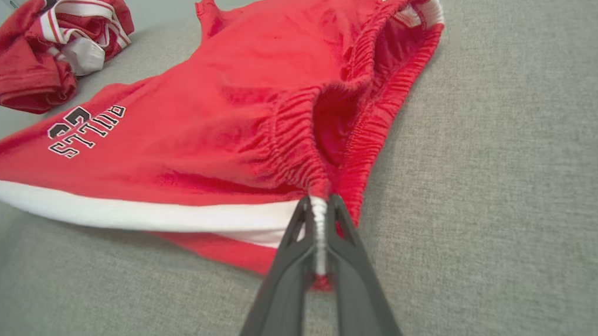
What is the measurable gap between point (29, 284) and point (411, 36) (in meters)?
0.292

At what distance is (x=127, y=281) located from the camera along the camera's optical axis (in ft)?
0.517

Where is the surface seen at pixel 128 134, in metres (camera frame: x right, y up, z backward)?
(-0.117, 0.023, -0.200)

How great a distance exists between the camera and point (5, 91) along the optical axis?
273 millimetres

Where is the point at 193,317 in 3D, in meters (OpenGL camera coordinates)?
(-0.050, -0.071, -0.133)

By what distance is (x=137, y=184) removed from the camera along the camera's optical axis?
0.543 feet

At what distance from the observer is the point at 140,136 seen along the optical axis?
193mm

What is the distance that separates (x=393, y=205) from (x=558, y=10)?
0.174m

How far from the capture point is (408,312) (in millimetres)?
105

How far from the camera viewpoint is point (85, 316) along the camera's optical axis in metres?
0.154

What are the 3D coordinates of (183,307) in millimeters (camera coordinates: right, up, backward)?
(-56, -68, -138)

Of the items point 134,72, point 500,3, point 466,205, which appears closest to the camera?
point 466,205

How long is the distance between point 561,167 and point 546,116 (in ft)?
0.097

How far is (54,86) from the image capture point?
0.994 feet

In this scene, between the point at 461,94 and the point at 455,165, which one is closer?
the point at 455,165

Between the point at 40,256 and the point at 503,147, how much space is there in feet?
0.940

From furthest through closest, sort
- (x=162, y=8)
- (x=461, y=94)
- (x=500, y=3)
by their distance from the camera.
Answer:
1. (x=162, y=8)
2. (x=500, y=3)
3. (x=461, y=94)

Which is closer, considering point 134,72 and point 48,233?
point 48,233

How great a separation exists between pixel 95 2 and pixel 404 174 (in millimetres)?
408

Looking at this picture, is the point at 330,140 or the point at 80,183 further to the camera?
the point at 80,183

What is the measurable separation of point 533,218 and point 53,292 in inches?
10.16

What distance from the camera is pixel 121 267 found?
165 millimetres

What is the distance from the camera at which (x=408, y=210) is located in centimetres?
12.8
